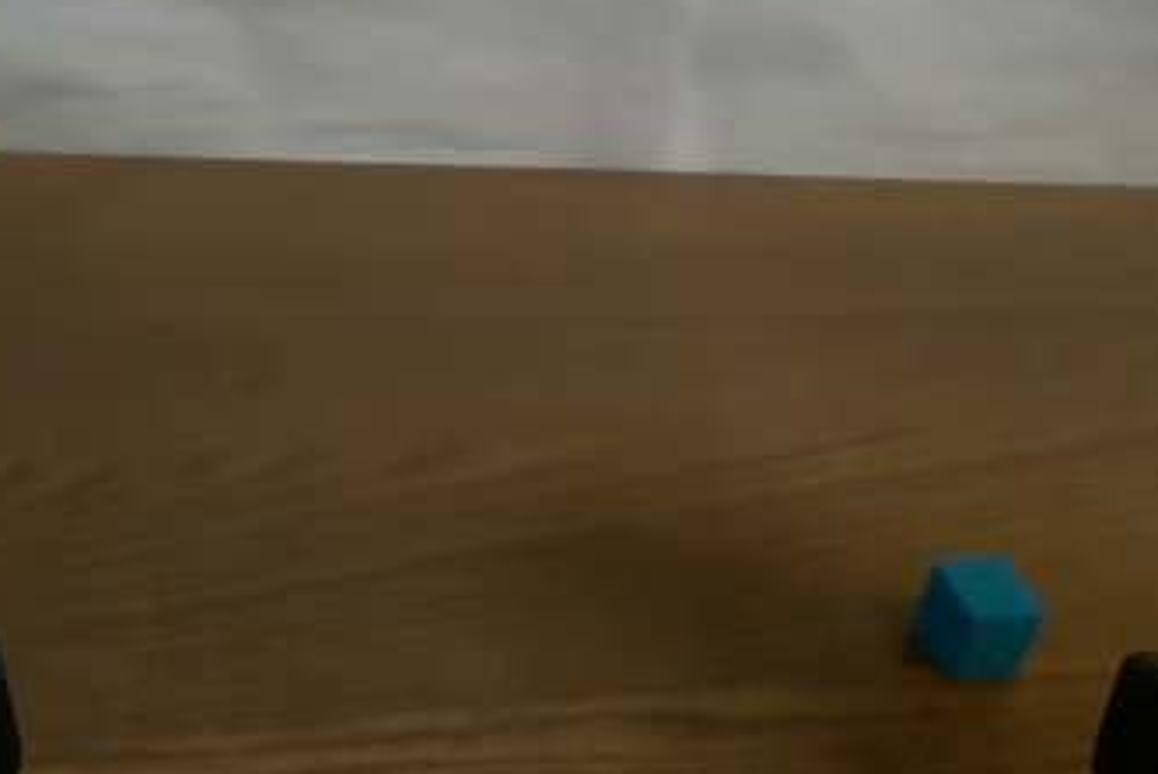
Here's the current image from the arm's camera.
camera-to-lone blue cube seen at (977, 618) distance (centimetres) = 34.1
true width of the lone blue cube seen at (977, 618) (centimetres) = 3.9
